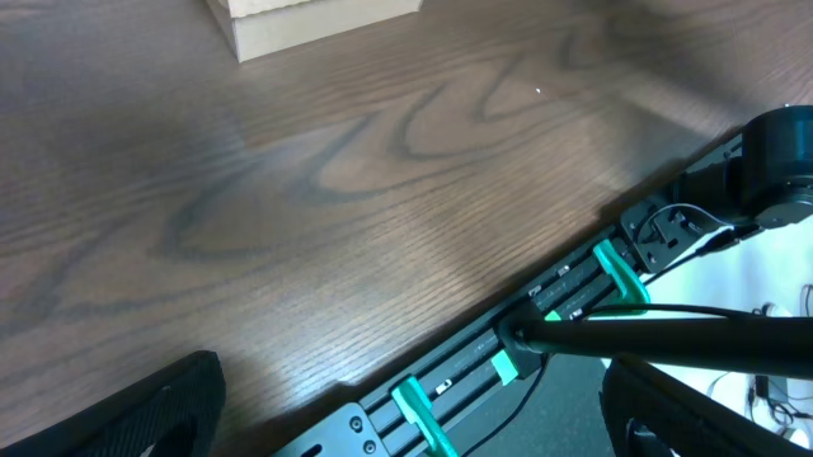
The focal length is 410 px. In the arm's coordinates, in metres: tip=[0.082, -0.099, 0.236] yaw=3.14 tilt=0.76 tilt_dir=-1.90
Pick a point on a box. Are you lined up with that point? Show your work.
Box: pixel (267, 26)
Where the gripper would land if lowered vertically: (314, 347)
Error right in the picture ≈ -0.057 m
Error up in the picture ≈ 0.251 m
Picture right, in the arm's axes = (cos(yaw), sin(yaw)) = (cos(3.14), sin(3.14)) = (-1.000, 0.002)
Picture up, in the arm's axes = (-sin(yaw), cos(yaw)) = (-0.002, -1.000)
Move = error right × picture right + error up × picture up = -0.057 × (-1.000, 0.002) + 0.251 × (-0.002, -1.000) = (0.056, -0.251) m
Target = tip + move = (0.082, -0.099) + (0.056, -0.251) = (0.138, -0.350) m
Length of the move = √(0.056² + (-0.251)²) = 0.257 m
Lined up (within 0.02 m)? 0.257 ≥ 0.02, so no
